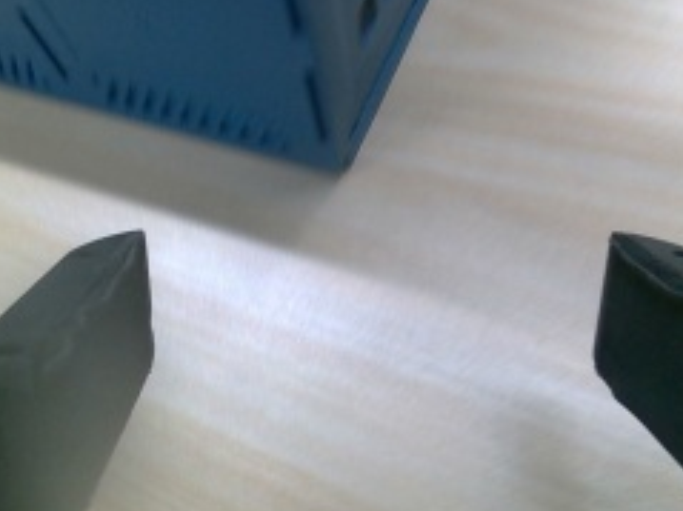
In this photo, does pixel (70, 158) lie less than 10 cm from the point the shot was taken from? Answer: no
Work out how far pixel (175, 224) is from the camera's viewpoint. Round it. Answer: about 16 cm
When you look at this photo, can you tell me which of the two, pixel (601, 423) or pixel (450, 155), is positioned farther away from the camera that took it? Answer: pixel (450, 155)
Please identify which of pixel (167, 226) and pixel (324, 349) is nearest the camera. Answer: pixel (324, 349)
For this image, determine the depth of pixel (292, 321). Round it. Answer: about 15 cm
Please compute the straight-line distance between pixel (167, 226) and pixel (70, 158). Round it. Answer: about 4 cm
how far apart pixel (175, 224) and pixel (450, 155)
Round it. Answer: about 8 cm
